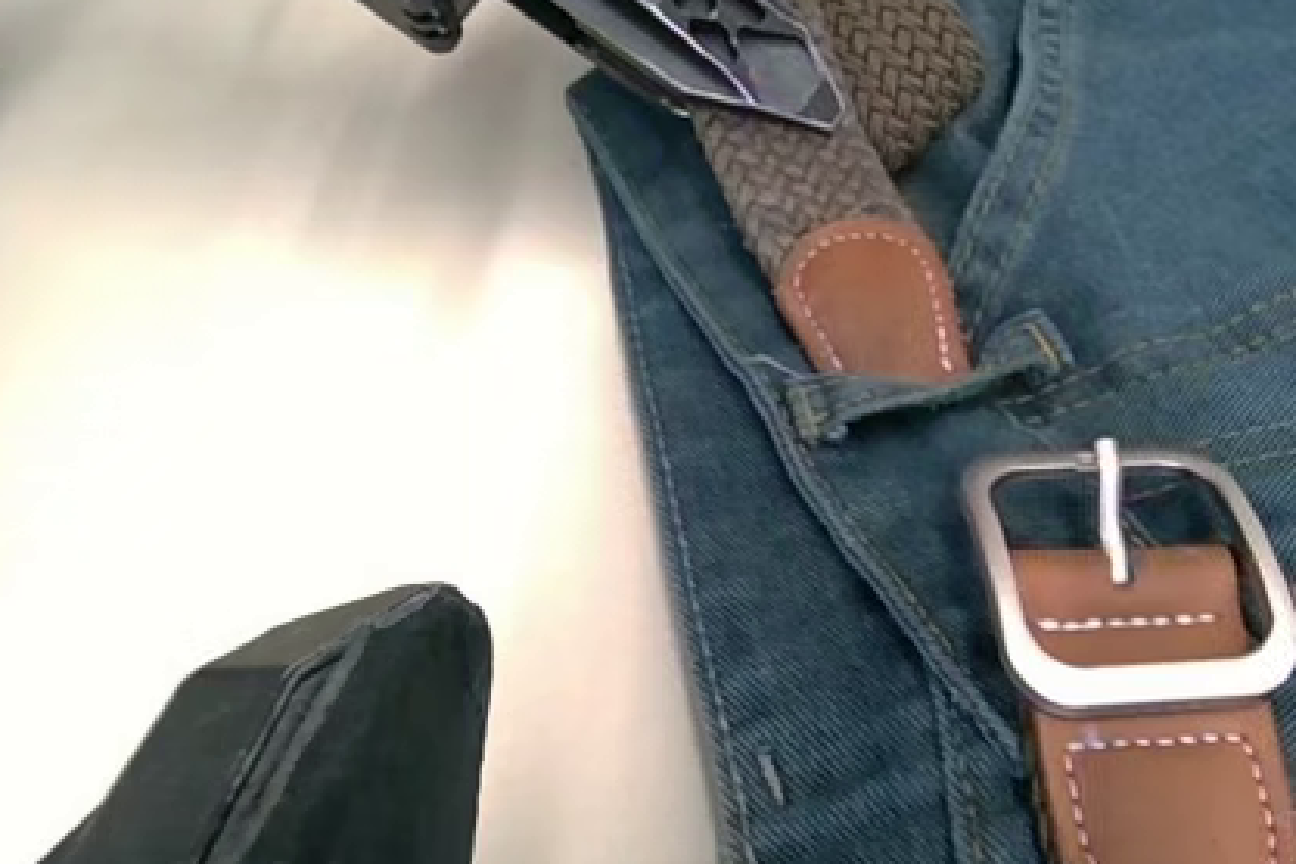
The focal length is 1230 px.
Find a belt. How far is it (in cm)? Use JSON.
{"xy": [1139, 666], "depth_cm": 15.1}
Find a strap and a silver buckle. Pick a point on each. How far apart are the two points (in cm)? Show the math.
Strap: pixel (850, 262), depth ≈ 21.0 cm
Silver buckle: pixel (1055, 685), depth ≈ 15.0 cm
Gap across the image ≈ 6.8 cm
Depth gap = 21.0 − 15.0 = 6.0 cm
Distance = √(gap across the image² + depth gap²) = √(6.8² + 6.0²) = 9.1 cm
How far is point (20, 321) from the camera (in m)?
0.264
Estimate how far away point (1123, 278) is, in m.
0.217
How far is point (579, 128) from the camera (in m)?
0.255
